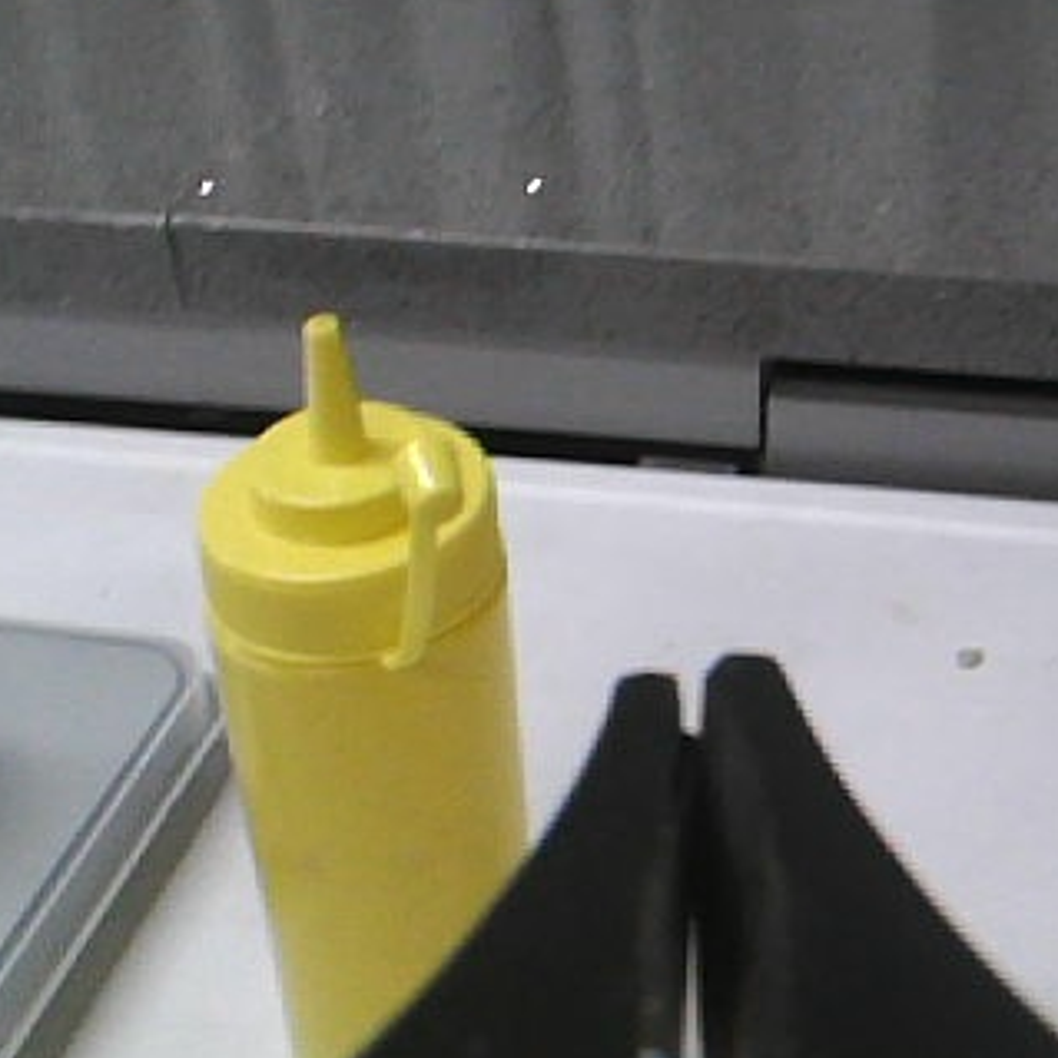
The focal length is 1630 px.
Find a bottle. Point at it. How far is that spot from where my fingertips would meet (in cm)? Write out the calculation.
Where the fingertips would meet: at (738, 791), depth: about 11.7 cm
Bottle: at (349, 529), depth: about 32.0 cm
Forward = object depth - fingertip depth = 32.0 - 11.7 = 20.3 cm
Right of the fingertips: about -7.1 cm
Down from the fingertips: about 0.4 cm
Distance = sqrt(forward^2 + right^2 + down^2) = sqrt(20.3^2 + (-7.1)^2 + 0.4^2) = 21.5 cm
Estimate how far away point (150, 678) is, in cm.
47.7
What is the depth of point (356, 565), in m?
0.316
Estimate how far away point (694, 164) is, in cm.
64.9
